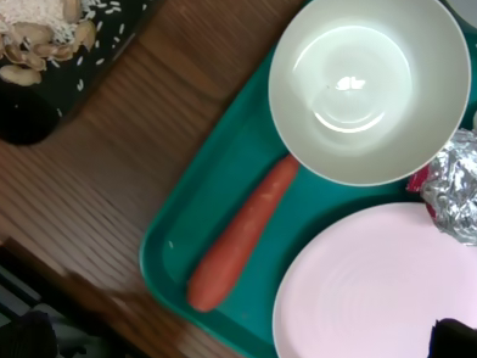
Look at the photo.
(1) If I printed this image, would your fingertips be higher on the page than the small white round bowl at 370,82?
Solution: No.
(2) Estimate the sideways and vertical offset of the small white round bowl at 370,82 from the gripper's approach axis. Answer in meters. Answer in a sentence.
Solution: Aligning the claw with the small white round bowl at 370,82 in the gripper's frame takes 0.088 meters right and 0.022 meters up.
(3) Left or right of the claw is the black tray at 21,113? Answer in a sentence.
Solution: In this image, the black tray at 21,113 sits on the gripper's left.
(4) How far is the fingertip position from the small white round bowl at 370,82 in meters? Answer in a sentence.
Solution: The gap from the gripper tips to the small white round bowl at 370,82 is around 0.228 meters.
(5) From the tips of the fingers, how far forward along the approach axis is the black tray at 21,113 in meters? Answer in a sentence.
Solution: The approach depth from the fingertips to the black tray at 21,113 is about 0.205 meters.
